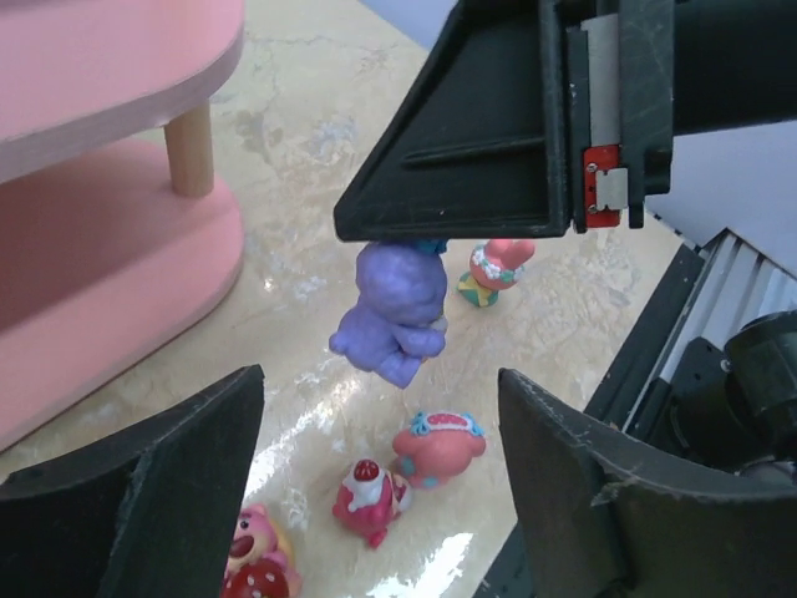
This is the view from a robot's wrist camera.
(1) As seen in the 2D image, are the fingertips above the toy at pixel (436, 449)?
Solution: Yes.
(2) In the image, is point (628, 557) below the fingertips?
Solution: Yes.
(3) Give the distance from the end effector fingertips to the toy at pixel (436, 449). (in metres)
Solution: My estimate: 0.152 m.
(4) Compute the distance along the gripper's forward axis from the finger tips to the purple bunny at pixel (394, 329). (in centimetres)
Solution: Approximately 3.1 cm.
